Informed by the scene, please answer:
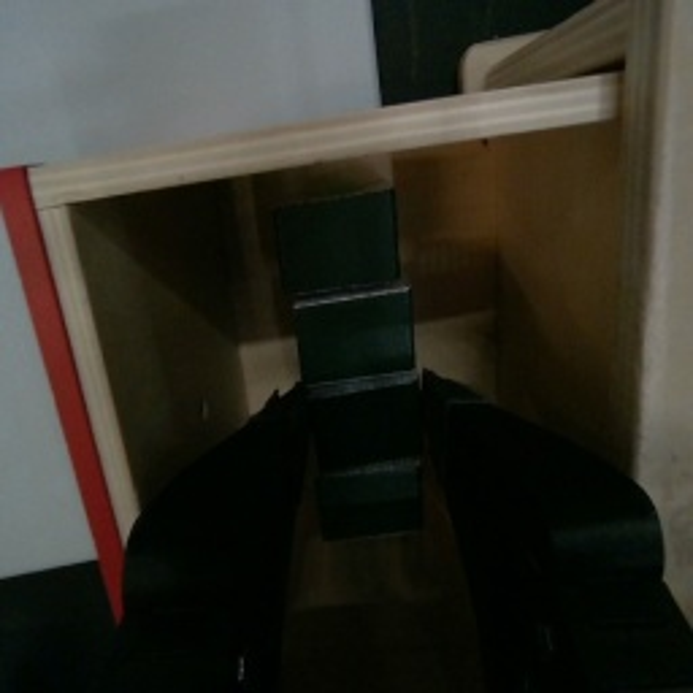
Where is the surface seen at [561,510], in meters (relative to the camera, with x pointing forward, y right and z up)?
(0.073, 0.037, -0.022)

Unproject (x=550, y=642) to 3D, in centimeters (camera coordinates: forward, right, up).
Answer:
(7.4, 3.6, -3.9)

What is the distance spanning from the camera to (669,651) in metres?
0.065

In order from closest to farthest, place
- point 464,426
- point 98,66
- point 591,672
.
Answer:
point 591,672
point 464,426
point 98,66

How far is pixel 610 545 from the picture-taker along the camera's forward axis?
71 millimetres

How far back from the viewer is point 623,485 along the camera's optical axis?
0.077 m

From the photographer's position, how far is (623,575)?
7.2cm

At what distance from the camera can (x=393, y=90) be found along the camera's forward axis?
0.481 feet

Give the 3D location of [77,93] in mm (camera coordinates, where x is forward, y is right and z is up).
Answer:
(140, -91, 63)

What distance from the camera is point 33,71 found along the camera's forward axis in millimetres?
138

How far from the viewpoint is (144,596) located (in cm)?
7.0

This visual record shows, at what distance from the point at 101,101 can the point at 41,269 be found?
3.16 inches

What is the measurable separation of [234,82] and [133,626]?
125 mm

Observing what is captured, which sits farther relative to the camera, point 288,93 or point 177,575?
point 288,93

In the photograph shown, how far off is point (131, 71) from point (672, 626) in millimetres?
177

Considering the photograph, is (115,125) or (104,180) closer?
(104,180)

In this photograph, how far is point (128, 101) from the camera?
14.2 cm

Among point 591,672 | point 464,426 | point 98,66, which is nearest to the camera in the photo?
point 591,672

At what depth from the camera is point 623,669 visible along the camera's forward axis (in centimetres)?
6.3

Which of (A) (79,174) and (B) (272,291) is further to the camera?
(B) (272,291)

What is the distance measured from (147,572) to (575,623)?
0.070 metres
